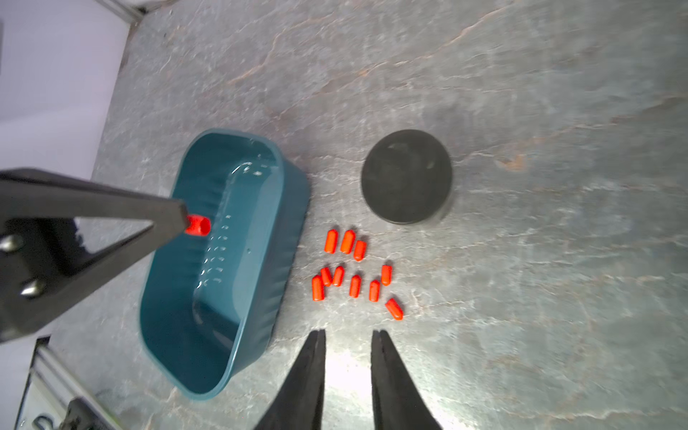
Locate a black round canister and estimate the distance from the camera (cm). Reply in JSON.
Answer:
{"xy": [406, 177], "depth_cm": 17.9}

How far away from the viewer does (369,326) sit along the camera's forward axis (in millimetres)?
231

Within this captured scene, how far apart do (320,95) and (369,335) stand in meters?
0.258

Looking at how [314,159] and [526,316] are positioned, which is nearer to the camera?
[526,316]

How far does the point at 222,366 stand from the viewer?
26.7cm

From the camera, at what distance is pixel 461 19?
24.0 centimetres

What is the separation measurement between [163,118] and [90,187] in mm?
411

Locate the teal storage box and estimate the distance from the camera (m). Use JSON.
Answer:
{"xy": [223, 260], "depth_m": 0.323}

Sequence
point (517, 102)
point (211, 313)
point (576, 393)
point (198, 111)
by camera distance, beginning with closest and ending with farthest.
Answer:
point (576, 393), point (517, 102), point (211, 313), point (198, 111)

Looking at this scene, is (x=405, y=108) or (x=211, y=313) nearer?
(x=405, y=108)

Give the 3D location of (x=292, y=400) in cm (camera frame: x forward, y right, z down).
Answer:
(6.2, -1.4, 4.6)

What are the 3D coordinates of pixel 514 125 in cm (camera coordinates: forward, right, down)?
(20.7, 14.5, -6.7)

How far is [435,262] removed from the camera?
0.216m

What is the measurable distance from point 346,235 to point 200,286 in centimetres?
23.0

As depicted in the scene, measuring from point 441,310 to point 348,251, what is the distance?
9.8cm

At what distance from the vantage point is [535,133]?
20.0cm

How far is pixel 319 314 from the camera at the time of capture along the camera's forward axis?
0.836 feet

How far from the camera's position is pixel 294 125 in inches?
12.16

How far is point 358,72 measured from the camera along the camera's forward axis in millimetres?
281
